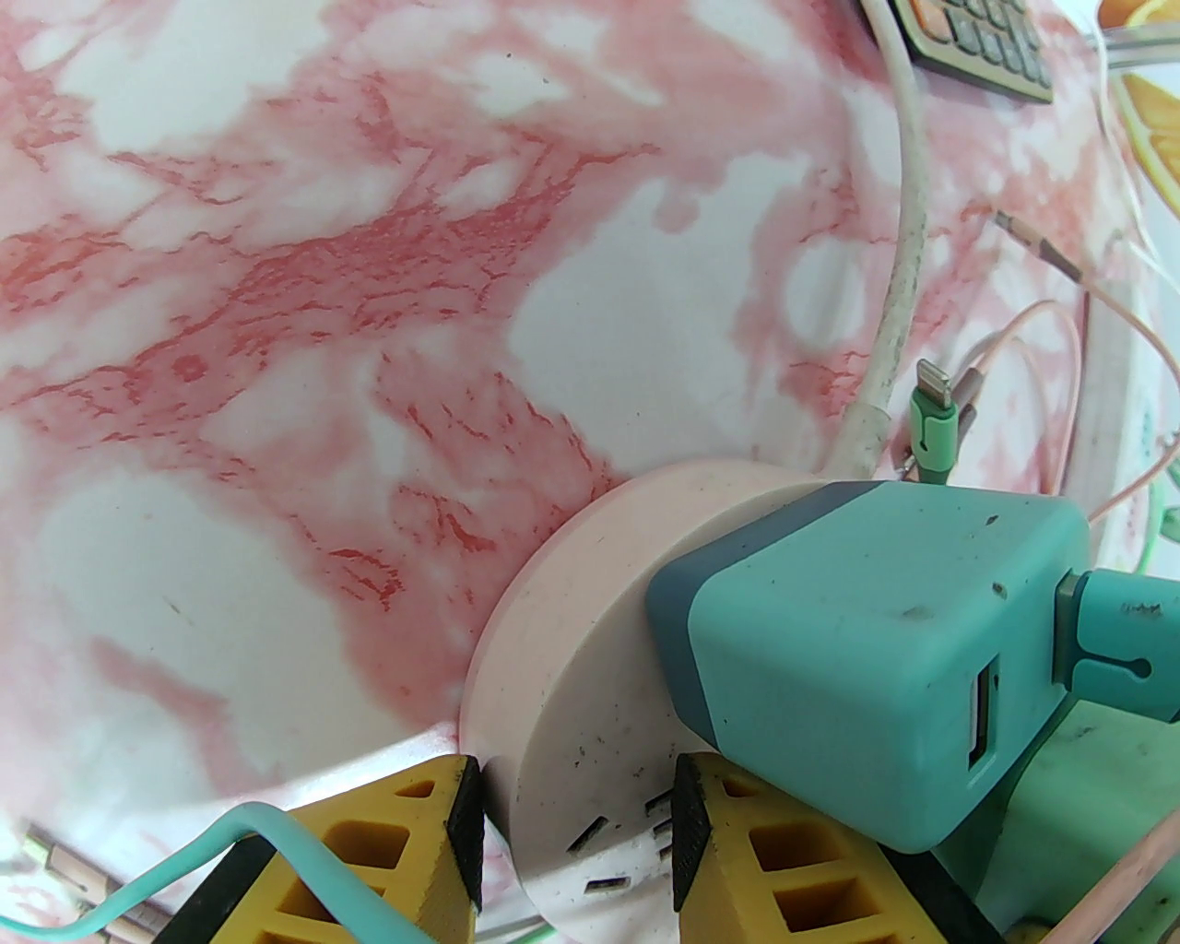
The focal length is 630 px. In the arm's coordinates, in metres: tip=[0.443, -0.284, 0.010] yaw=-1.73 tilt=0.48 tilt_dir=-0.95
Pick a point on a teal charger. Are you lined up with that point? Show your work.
Teal charger: at (862, 647)
Where the gripper would land: (538, 762)
Offset right in the picture ~ 0.012 m
Offset up in the picture ~ 0.036 m
Picture right, in the arm's axes = (cos(yaw), sin(yaw)) = (cos(-1.73), sin(-1.73)) = (-0.159, -0.987)
Picture up, in the arm's axes = (-sin(yaw), cos(yaw)) = (0.987, -0.159)
Move = offset right * picture right + offset up * picture up = 0.012 * (-0.159, -0.987) + 0.036 * (0.987, -0.159) = (0.034, -0.018) m
New position = tip + move = (0.443, -0.284) + (0.034, -0.018) = (0.477, -0.302) m
Distance to move = sqrt(0.034**2 + (-0.018)**2) = 0.038 m
Lined up (within 0.02 m)? 0.038 >= 0.02, so no
